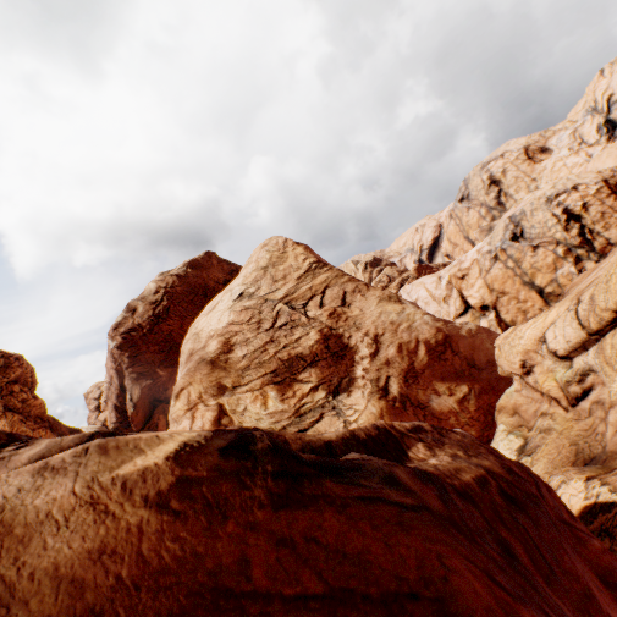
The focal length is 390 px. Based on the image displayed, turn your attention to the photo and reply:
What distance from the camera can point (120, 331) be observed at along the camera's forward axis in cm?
5090

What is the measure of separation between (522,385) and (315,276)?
20.8m

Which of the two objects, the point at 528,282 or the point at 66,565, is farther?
the point at 528,282

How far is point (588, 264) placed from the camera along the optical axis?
1643 inches

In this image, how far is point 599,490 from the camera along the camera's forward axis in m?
13.4

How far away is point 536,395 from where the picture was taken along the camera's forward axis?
20949 mm

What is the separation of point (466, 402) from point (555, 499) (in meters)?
19.0

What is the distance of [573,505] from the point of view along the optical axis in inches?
568

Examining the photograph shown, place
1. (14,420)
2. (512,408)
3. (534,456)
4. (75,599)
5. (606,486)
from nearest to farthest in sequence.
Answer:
(75,599) < (606,486) < (534,456) < (512,408) < (14,420)

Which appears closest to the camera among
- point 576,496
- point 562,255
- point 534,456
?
point 576,496

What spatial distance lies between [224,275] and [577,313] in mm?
50941

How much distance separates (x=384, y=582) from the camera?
381cm

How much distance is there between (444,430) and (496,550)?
4.65 metres

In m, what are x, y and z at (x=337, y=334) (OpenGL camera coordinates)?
(2.31, -2.14, -31.66)

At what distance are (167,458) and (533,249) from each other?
4915cm

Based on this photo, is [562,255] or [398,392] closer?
[398,392]

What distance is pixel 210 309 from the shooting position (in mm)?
39497

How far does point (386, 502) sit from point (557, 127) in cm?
9991

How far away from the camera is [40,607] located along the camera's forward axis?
3.04 metres

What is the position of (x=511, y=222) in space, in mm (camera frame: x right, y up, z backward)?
(24202, 10145, -48065)

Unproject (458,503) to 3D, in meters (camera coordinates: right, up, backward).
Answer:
(2.57, -3.37, -6.74)

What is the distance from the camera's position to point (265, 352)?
1211 inches

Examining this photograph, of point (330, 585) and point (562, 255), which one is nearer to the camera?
point (330, 585)
